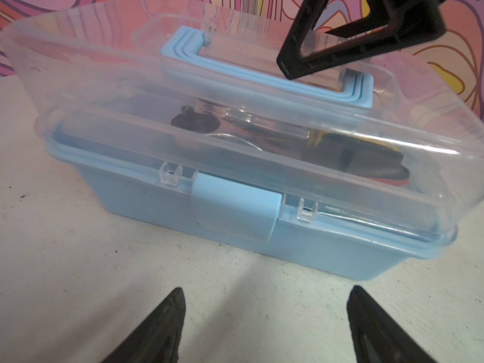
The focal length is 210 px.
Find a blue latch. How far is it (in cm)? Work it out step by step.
Position in the image: (234, 210)
Edges: (190, 197), (276, 220)
Span in the image = √((276 - 190)² + (220 - 197)²) = 89 px
Real span ≈ 4.8 cm
Distance from the camera = focal length × real span / span in the image = 210 × 4.8 / 89 = 11.3 cm
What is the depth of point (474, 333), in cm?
16.6
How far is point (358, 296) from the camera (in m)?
0.09
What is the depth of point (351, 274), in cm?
16.9
